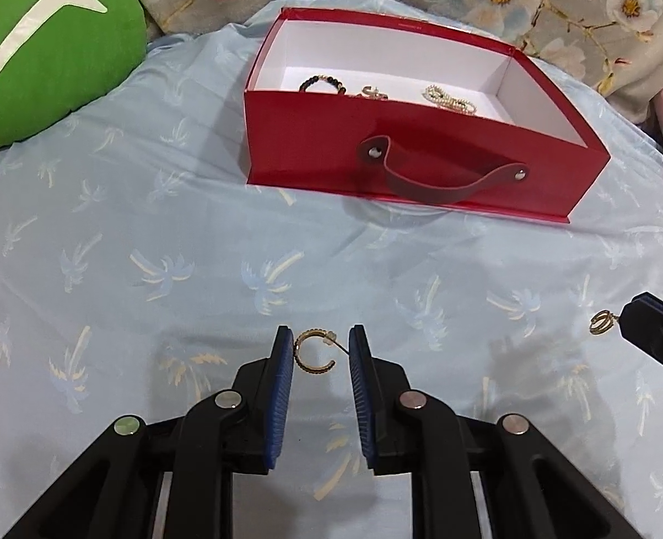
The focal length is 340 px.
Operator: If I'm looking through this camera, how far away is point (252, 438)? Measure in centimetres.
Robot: About 7.3 cm
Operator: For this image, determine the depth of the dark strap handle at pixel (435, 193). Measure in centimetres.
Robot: About 22.6 cm
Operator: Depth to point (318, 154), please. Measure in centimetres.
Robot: About 24.3 cm
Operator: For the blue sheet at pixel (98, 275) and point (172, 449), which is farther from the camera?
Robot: The blue sheet at pixel (98, 275)
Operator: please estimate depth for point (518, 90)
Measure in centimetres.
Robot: About 36.2 cm
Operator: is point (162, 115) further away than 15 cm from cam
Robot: Yes
